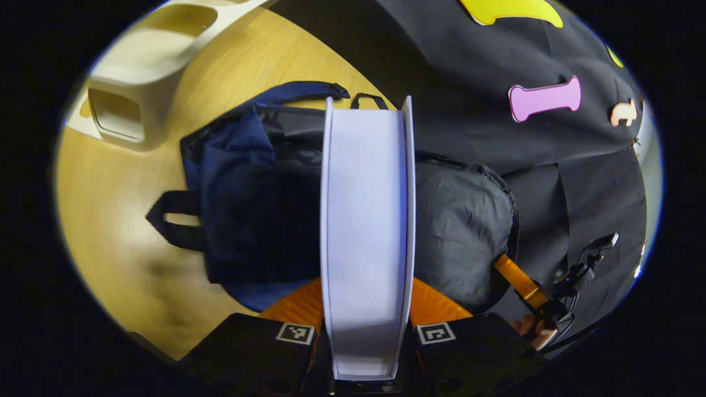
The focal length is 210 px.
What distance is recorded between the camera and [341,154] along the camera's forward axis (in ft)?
0.30

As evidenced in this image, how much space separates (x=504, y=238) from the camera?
0.685 ft

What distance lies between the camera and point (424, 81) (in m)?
0.40

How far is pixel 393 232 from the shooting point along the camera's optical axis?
90 millimetres

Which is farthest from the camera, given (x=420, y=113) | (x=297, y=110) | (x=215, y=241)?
(x=420, y=113)

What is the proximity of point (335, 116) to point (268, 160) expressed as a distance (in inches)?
5.47

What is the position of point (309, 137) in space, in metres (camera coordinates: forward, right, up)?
(0.227, -0.053, 0.081)

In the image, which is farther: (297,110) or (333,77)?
(333,77)

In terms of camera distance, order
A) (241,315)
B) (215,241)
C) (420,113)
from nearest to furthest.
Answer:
(241,315) < (215,241) < (420,113)

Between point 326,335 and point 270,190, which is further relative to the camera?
point 270,190

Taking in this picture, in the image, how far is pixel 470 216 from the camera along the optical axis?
200 mm

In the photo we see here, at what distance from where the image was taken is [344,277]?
8.9cm

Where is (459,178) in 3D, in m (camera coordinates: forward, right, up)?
(0.204, 0.120, 0.025)

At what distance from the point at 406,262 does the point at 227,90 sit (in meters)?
0.29

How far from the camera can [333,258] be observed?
9.0 centimetres

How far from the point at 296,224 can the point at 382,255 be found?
0.479 feet

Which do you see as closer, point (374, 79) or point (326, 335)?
point (326, 335)

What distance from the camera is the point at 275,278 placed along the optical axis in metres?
0.20

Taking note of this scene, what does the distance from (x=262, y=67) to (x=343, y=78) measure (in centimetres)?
19.7

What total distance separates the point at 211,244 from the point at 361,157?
176 millimetres

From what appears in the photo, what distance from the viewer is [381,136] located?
94 mm

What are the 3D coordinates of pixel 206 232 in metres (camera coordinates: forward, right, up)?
(0.159, -0.145, -0.040)

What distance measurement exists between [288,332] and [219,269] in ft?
0.50
